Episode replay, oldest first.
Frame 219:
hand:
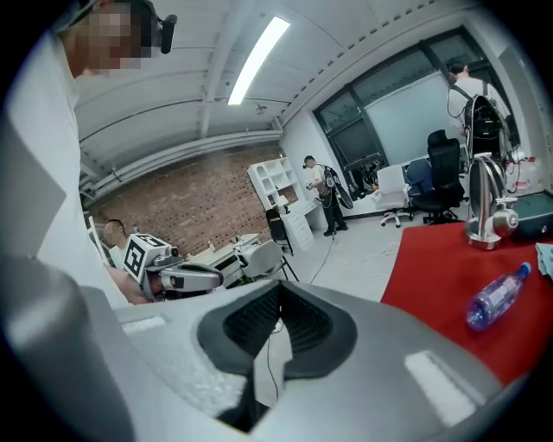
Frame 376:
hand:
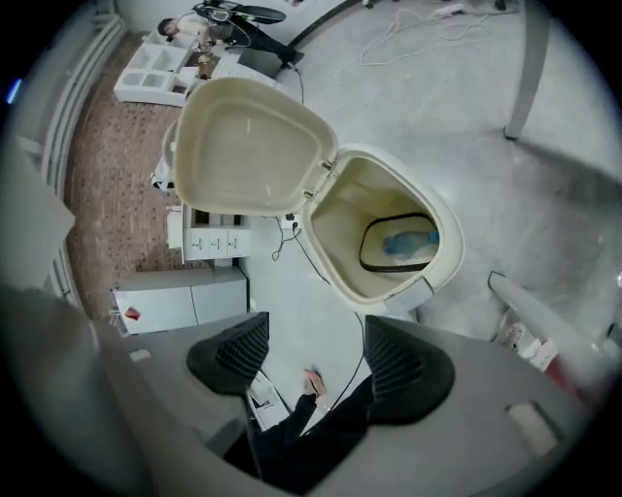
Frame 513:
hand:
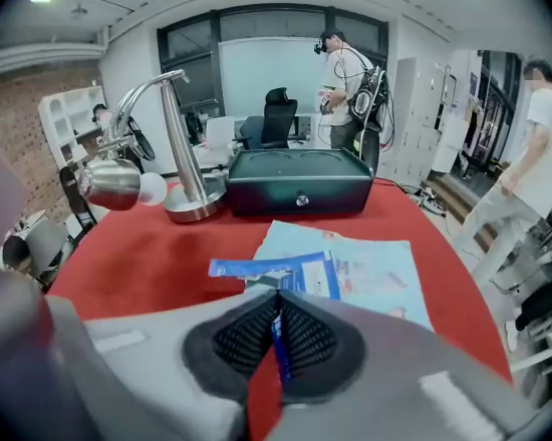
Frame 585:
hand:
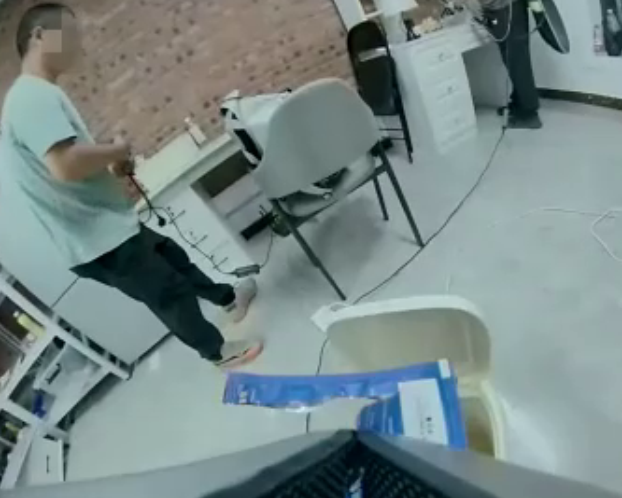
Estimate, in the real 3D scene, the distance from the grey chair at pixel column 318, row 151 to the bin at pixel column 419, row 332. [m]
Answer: Around 0.71m
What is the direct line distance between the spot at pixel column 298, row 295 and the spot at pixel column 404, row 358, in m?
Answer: Around 1.08m
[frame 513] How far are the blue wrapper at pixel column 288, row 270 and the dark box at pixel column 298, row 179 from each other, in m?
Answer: Around 0.13m
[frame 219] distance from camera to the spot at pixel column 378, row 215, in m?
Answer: Around 2.15m
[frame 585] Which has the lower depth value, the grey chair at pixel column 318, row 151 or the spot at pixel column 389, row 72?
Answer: The grey chair at pixel column 318, row 151
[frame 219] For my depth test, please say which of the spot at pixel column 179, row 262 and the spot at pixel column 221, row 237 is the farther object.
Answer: The spot at pixel column 221, row 237
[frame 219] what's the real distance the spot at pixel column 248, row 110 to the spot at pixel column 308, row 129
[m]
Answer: Around 1.28m
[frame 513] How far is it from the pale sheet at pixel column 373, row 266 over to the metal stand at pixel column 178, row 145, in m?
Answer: Around 0.34m
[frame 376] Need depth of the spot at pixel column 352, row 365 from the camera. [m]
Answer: Around 0.67m
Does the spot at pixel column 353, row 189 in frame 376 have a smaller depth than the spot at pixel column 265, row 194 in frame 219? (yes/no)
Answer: Yes
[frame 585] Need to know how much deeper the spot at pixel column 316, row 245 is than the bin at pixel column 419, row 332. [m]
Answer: Around 1.35m
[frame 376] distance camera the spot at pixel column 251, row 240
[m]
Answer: Around 1.61m
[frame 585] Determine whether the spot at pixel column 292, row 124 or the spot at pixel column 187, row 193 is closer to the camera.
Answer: The spot at pixel column 292, row 124
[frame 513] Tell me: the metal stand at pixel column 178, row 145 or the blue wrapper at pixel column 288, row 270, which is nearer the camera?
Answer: The blue wrapper
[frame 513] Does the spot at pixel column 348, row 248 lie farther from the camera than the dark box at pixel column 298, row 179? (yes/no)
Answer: No
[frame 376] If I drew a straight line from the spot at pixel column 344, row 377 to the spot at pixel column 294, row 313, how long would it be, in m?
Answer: Around 0.56m
